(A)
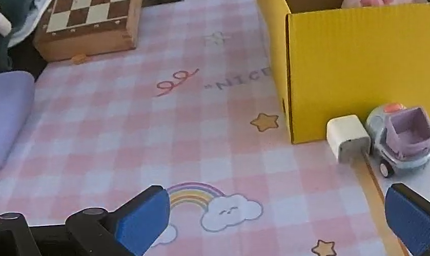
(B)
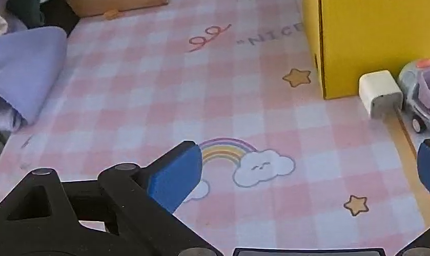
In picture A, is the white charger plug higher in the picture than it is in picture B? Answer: no
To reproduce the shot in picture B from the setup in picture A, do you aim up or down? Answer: down
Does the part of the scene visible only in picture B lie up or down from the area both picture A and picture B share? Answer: down
